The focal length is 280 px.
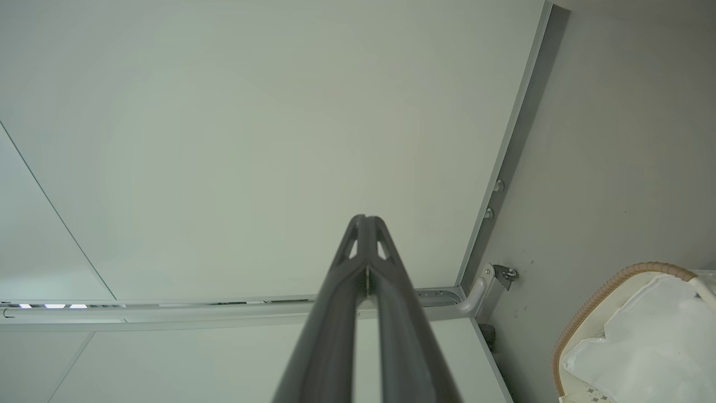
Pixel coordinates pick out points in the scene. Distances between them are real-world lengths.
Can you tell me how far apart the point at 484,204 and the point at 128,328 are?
1.088 metres

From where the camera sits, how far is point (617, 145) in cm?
46.8

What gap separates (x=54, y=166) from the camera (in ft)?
1.956

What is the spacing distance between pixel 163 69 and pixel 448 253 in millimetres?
876

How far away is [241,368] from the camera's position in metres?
0.701

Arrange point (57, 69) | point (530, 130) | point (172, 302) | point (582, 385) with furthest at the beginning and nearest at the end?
point (172, 302)
point (530, 130)
point (57, 69)
point (582, 385)

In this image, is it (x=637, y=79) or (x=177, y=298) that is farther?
(x=177, y=298)

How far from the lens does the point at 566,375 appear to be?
41.8 cm

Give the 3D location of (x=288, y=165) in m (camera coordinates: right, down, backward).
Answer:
(-0.167, -0.083, -0.665)

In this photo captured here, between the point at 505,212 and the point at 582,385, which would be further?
the point at 505,212

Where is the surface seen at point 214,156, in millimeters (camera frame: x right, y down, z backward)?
(-330, -100, -631)

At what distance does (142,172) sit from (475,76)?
0.790m

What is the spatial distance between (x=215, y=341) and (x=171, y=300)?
0.241 meters

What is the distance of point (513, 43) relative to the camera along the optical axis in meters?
0.565

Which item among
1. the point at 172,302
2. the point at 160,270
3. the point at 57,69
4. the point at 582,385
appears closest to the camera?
the point at 582,385

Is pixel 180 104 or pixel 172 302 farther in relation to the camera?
pixel 172 302

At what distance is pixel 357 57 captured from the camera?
1.840 feet

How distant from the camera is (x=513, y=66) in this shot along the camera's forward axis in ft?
1.932

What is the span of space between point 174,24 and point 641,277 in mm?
813

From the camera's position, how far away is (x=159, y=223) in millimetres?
708

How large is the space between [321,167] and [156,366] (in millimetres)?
672

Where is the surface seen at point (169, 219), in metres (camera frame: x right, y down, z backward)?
(-0.488, 0.050, -0.703)

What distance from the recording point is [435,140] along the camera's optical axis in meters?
0.670
